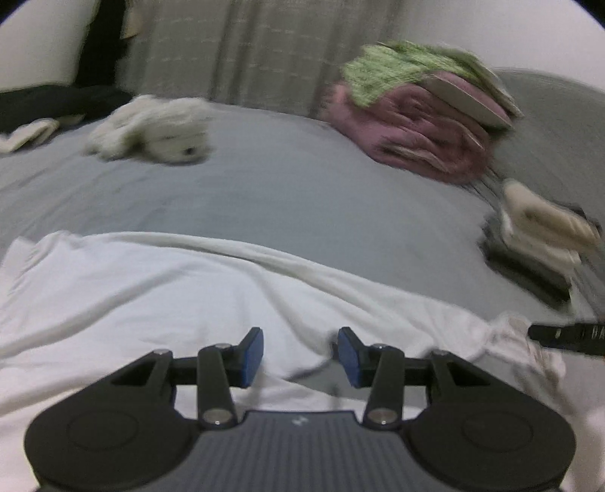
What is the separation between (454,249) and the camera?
42.7 cm

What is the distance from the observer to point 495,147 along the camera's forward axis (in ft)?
2.71

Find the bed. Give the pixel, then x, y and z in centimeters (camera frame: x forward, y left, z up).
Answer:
(287, 197), at (40.7, 1.9, 10.2)

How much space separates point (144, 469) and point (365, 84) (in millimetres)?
1108

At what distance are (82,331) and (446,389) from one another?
0.21 m

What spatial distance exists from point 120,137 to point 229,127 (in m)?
0.42

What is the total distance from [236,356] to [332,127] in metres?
1.32

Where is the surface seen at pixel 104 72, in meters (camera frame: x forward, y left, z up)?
(1.439, 1.569, 1.557)

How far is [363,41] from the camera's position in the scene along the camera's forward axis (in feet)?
5.62

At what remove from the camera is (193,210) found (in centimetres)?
31.2

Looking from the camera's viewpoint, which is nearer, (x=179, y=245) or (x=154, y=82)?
(x=179, y=245)

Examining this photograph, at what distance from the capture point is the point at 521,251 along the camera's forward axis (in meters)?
0.38

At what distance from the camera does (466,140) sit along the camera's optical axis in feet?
2.65

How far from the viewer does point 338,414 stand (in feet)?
0.20

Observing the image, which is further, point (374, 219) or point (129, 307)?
point (374, 219)

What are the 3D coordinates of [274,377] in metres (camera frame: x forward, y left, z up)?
(0.169, 0.016, -0.070)

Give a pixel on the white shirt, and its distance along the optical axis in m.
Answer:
[151,288], 0.201 m

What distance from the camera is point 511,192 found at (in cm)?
40.8

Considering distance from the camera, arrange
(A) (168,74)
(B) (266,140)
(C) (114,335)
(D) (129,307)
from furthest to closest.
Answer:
(A) (168,74) > (B) (266,140) > (D) (129,307) > (C) (114,335)

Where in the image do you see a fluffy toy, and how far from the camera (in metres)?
(155, 131), 0.386 metres
